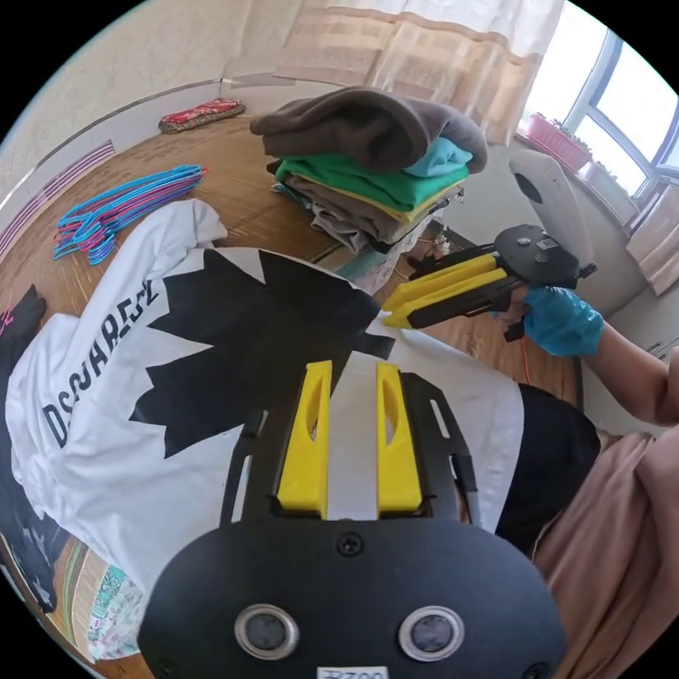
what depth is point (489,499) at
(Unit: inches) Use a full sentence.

The depth of point (489,499) is 4.9 inches.

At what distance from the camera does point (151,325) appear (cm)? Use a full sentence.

The camera sees point (151,325) at a depth of 24.2 centimeters.

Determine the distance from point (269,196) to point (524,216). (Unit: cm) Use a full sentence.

The vector from point (269,196) to point (524,216) has a length of 149.6 centimeters.

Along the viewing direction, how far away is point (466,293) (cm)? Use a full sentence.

Measured from the camera, point (466,293) is 14.8 centimeters away.

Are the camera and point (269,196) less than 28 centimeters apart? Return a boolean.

False

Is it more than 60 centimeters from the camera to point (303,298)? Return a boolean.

False

